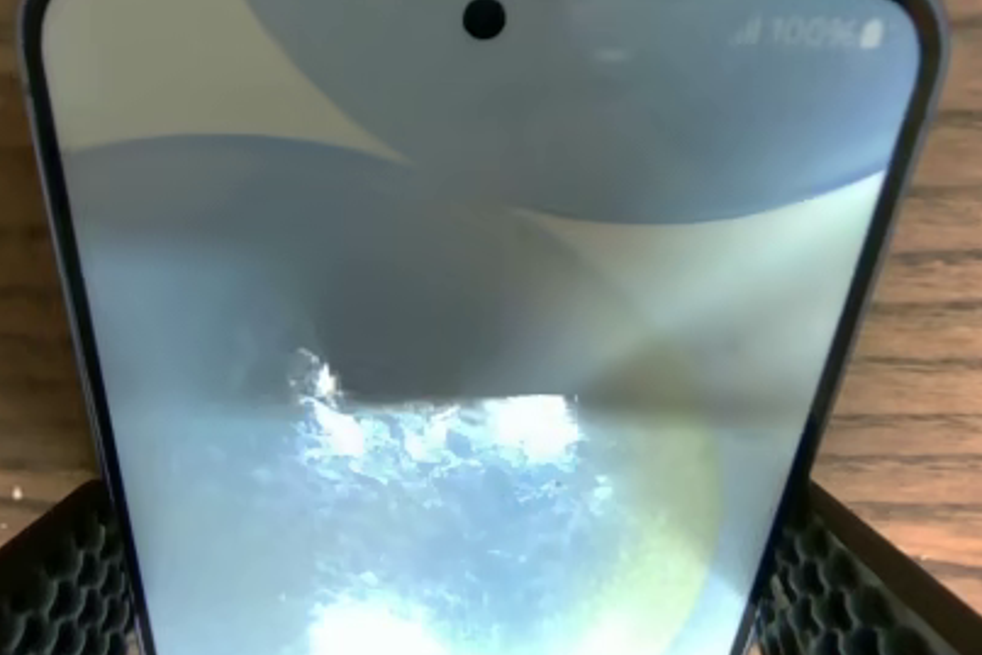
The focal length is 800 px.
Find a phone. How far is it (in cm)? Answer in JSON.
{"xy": [473, 186], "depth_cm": 6.7}
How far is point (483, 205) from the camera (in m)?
0.07
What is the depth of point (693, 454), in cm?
8.0
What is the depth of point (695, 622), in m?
0.09
